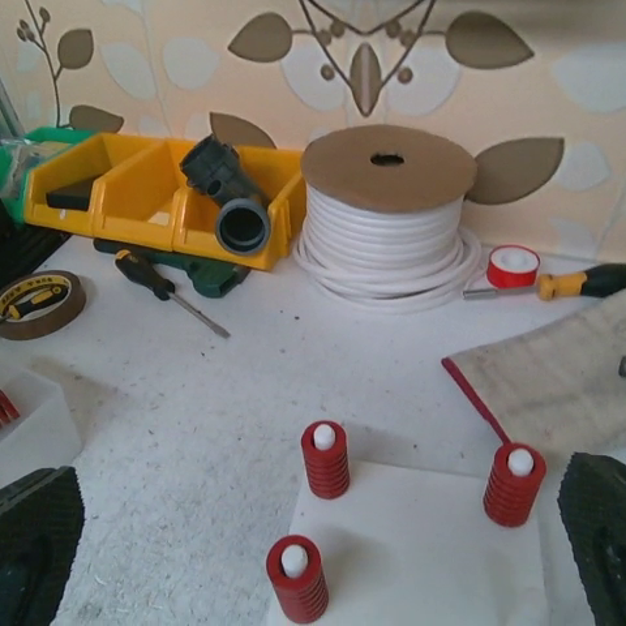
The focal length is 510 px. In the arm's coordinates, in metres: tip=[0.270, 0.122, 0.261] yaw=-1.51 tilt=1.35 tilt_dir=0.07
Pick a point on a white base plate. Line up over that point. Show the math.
White base plate: at (412, 551)
Going straight down, the gripper lands: below the image
Error right in the image ≈ 0.047 m
Error up in the image ≈ 0.099 m
Image right, in the arm's axes = (cos(yaw), sin(yaw)) = (cos(-1.51), sin(-1.51)) = (0.061, -0.998)
Image up, in the arm's axes = (-sin(yaw), cos(yaw)) = (0.998, 0.061)
Move = error right × image right + error up × image up = 0.047 × (0.061, -0.998) + 0.099 × (0.998, 0.061) = (0.102, -0.041) m
Target = tip + move = (0.270, 0.122) + (0.102, -0.041) = (0.372, 0.081) m
Length of the move = √(0.102² + (-0.041)²) = 0.110 m
Lined up already (within 0.02 m)? 0.110 ≥ 0.02, so no
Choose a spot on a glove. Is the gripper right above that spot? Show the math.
Glove: at (547, 385)
Going straight down, the gripper lands: below the image
Error right in the image ≈ 0.173 m
Error up in the image ≈ 0.225 m
Image right, in the arm's axes = (cos(yaw), sin(yaw)) = (cos(-1.51), sin(-1.51)) = (0.061, -0.998)
Image up, in the arm's axes = (-sin(yaw), cos(yaw)) = (0.998, 0.061)
Move = error right × image right + error up × image up = 0.173 × (0.061, -0.998) + 0.225 × (0.998, 0.061) = (0.235, -0.159) m
Target = tip + move = (0.270, 0.122) + (0.235, -0.159) = (0.505, -0.037) m
Length of the move = √(0.235² + (-0.159)²) = 0.284 m
Lined up (within 0.02 m)? 0.284 ≥ 0.02, so no
